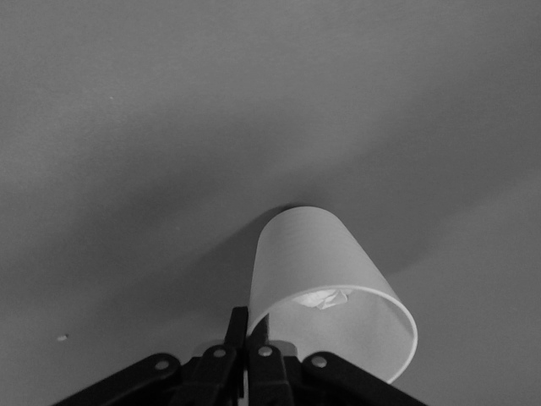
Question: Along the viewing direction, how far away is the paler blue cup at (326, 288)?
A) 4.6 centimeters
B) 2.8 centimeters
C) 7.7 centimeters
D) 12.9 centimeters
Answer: D

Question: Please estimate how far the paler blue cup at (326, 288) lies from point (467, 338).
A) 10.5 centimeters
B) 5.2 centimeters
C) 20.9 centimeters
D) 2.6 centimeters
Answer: C

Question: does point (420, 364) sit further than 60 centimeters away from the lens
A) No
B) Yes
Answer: A

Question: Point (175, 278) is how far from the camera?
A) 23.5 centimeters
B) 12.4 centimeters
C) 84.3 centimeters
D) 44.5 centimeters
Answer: A

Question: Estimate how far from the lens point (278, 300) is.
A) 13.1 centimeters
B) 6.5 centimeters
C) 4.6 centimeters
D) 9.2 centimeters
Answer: A

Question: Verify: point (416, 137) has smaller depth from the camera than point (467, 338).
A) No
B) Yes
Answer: B

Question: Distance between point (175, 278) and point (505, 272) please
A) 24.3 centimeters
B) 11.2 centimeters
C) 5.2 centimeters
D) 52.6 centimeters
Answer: A

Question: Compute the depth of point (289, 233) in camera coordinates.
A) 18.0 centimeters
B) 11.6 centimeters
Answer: A

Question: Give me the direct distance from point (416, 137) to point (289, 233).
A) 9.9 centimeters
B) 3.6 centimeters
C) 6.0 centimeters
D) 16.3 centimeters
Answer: A

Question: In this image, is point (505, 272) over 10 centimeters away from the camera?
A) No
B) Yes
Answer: B

